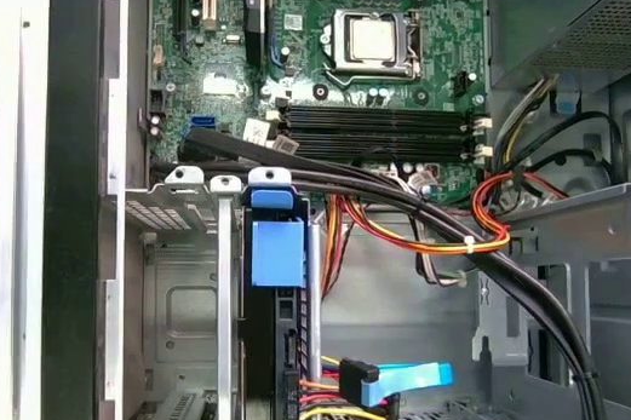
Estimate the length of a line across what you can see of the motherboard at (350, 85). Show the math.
Physical size: about 24.6 cm
Endpoints: (149, 85), (486, 85)
Apparent size = 486 - 149 = 337 px
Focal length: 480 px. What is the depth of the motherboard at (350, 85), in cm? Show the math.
Depth = focal length * physical size / apparent size = 480 * 24.6 / 337 = 35.0 cm
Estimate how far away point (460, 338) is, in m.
0.361
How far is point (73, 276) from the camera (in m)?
0.170
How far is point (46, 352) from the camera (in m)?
0.167
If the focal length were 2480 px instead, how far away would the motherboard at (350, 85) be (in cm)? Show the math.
Depth = focal length * physical size / apparent size = 2480 * 24.6 / 337 = 181.0 cm
